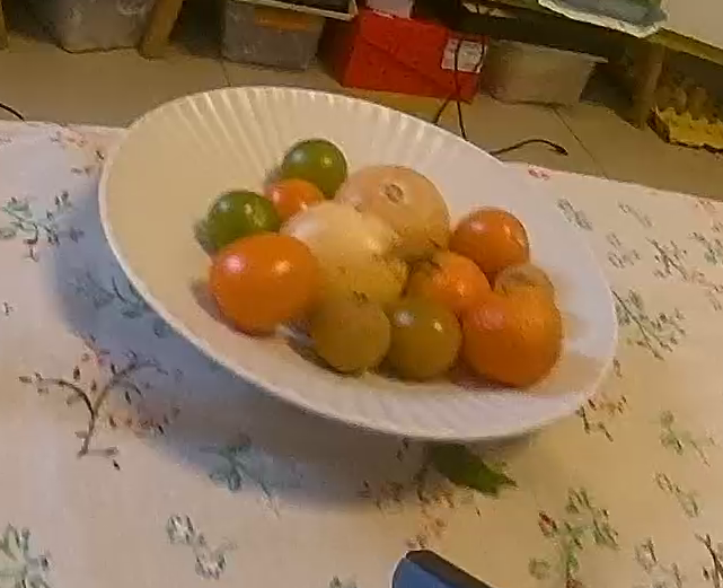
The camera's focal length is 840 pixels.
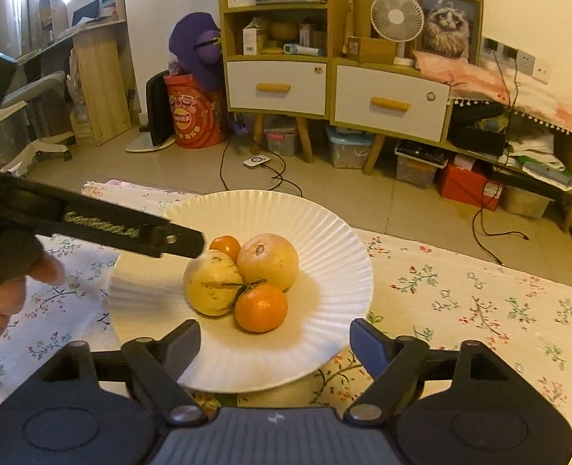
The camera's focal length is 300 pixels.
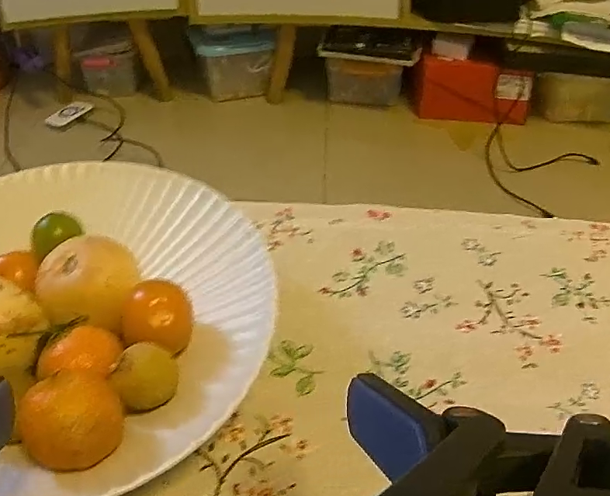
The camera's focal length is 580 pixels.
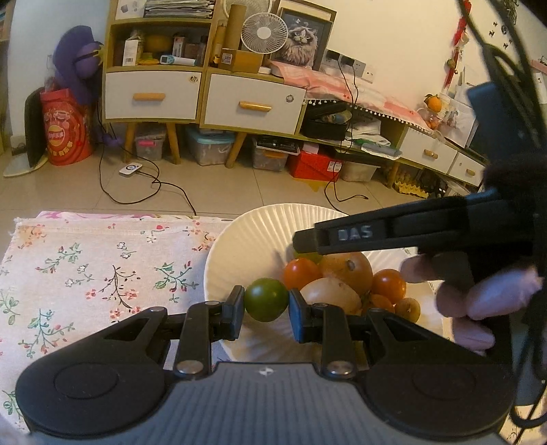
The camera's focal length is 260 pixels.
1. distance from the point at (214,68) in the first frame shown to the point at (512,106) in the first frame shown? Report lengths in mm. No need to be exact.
496 mm.
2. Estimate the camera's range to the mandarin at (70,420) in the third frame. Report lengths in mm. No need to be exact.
174 mm.
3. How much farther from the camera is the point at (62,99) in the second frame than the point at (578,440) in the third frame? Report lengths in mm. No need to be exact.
1287 mm.
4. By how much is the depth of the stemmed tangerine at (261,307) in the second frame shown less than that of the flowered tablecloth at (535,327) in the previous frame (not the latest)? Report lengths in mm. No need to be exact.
69 mm.
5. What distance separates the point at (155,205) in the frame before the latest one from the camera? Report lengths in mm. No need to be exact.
292 mm.
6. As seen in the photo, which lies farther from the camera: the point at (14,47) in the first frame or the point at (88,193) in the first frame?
The point at (14,47) in the first frame.
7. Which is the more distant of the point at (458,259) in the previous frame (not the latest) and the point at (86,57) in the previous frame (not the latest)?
The point at (86,57) in the previous frame (not the latest).
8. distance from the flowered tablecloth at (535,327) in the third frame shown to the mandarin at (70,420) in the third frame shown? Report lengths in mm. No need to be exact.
219 mm.
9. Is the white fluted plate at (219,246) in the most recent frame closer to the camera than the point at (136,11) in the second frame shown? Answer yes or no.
Yes.
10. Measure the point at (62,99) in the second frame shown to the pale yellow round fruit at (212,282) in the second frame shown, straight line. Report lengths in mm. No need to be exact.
1958 mm.
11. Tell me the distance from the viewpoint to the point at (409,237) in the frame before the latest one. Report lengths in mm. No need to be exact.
324 mm.
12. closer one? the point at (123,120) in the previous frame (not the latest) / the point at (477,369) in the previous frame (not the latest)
The point at (477,369) in the previous frame (not the latest).
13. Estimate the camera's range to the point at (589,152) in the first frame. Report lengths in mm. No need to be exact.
1319 mm.
